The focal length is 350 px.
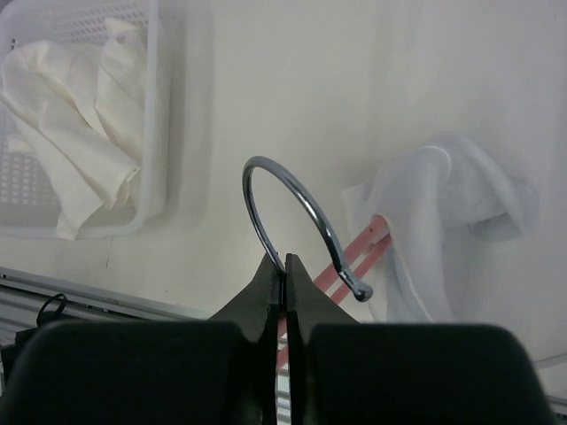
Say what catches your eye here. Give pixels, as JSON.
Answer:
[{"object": "skirt", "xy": [452, 213]}]

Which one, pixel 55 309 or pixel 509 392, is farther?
pixel 55 309

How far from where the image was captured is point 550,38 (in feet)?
1.42

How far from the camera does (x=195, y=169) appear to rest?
1.736 feet

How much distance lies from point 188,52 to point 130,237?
30.8 cm

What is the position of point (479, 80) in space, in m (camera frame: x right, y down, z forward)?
(0.251, -0.177, 0.447)

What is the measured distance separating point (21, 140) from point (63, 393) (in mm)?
554

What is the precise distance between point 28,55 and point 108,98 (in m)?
0.15

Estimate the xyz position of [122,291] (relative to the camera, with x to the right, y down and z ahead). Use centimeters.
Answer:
(-25.8, 11.8, 54.1)

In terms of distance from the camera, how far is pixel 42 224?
50.0cm

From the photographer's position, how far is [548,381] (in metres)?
0.39

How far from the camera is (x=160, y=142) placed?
19.50 inches

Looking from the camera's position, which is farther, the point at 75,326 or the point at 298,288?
the point at 298,288

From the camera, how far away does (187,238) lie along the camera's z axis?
1.715 ft

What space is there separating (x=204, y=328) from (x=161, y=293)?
0.53m

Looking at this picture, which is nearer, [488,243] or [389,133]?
[488,243]

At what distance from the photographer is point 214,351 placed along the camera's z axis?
1.29 inches

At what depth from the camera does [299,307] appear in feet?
0.28
